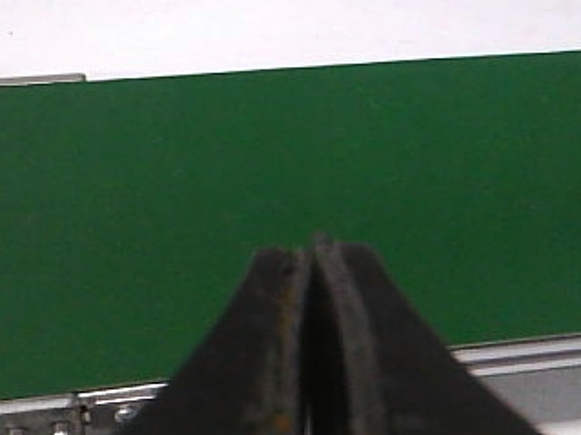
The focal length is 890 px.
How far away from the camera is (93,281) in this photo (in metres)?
0.338

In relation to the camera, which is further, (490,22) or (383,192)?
(490,22)

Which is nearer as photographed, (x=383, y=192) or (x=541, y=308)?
(x=541, y=308)

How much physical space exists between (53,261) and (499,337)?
0.167m

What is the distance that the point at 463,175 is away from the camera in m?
0.376

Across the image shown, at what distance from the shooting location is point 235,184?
368mm

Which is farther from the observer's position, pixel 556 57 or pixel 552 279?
pixel 556 57

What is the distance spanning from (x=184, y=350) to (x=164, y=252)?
4.3cm

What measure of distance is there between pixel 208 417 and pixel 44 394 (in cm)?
24.7

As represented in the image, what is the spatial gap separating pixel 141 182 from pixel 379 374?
0.291 metres

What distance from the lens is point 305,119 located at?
39.1cm

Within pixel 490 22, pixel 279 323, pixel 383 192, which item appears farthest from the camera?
pixel 490 22

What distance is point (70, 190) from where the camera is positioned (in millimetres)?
363

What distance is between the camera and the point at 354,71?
0.410 metres

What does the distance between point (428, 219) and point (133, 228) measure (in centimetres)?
11.7

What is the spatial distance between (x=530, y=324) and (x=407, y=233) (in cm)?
5.7

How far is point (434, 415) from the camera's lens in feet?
0.256

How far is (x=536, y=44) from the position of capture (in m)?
0.533

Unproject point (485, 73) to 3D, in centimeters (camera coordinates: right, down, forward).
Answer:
(9.2, -6.7, 41.4)

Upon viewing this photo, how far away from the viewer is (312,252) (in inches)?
4.69

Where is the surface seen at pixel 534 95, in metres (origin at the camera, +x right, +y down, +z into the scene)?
(0.113, -0.056, 0.407)

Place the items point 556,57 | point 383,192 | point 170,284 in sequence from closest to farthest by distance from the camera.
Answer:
point 170,284 → point 383,192 → point 556,57

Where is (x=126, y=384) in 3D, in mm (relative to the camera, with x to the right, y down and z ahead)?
(-55, 56, 314)
